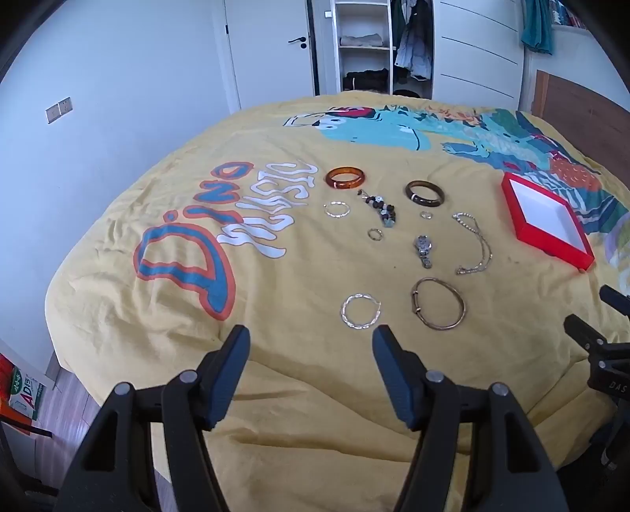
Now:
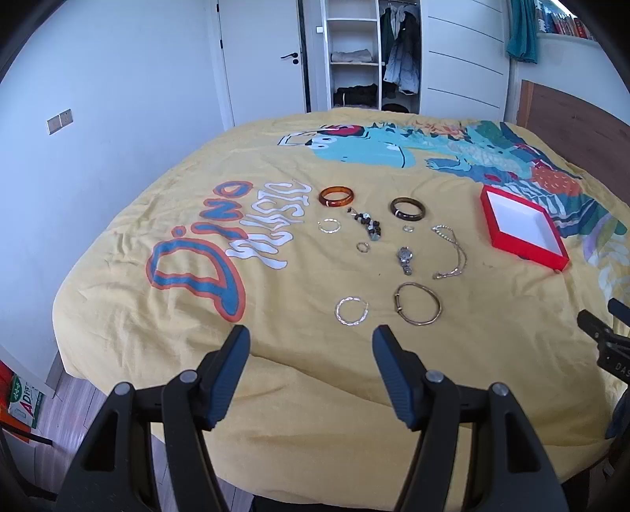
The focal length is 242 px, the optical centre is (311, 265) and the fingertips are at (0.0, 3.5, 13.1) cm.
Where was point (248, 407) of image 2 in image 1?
[240, 408]
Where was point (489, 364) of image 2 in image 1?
[513, 376]
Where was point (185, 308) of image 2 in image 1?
[168, 301]
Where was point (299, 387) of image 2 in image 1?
[298, 395]
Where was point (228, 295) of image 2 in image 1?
[216, 288]
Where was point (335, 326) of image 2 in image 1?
[340, 329]
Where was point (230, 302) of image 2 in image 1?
[217, 296]
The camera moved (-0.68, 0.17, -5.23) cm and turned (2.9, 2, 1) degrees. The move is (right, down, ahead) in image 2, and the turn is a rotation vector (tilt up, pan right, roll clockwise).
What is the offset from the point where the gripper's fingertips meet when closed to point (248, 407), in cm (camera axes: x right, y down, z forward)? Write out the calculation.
Same point in image 1: (240, 408)
Lens distortion: too large to triangulate
Depth by eye ≈ 19.5 cm
Right of the camera ≈ -6.0 cm
Down from the camera ≈ 13.4 cm
Offset = (right, down, depth) - fingertips = (-6.0, 13.4, 19.5) - (0.0, 3.5, 13.1) = (-6.0, 9.9, 6.4) cm
Between the fingers? no
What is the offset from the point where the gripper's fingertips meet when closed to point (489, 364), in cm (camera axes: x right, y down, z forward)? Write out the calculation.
Same point in image 1: (513, 376)
Lens distortion: too large to triangulate
Depth by eye ≈ 21.9 cm
Right of the camera ≈ 21.8 cm
Down from the camera ≈ 12.2 cm
Offset = (right, down, depth) - fingertips = (21.8, 12.2, 21.9) - (0.0, 3.5, 13.1) = (21.8, 8.7, 8.8) cm
Between the fingers? no
